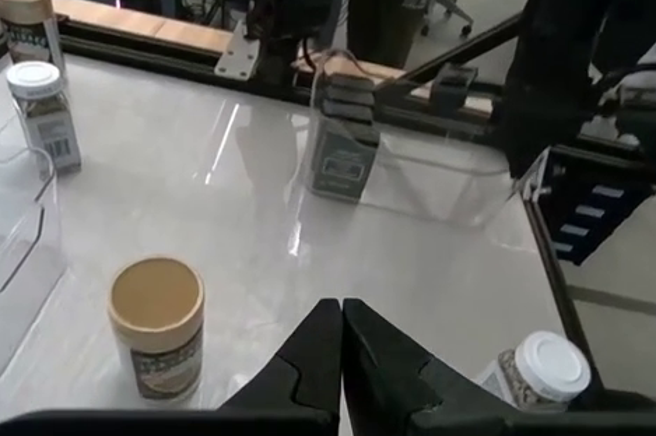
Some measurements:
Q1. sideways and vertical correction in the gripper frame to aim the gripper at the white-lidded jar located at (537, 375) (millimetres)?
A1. right 139 millimetres, down 122 millimetres

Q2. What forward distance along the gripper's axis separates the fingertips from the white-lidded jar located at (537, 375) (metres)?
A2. 0.145 metres

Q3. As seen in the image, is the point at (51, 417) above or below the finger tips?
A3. below

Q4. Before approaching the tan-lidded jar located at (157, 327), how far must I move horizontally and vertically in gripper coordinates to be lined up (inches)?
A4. left 3.9 inches, down 3.5 inches

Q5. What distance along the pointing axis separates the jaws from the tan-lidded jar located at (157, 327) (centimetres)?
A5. 14.8 centimetres

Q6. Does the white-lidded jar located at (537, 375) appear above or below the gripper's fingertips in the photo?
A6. below

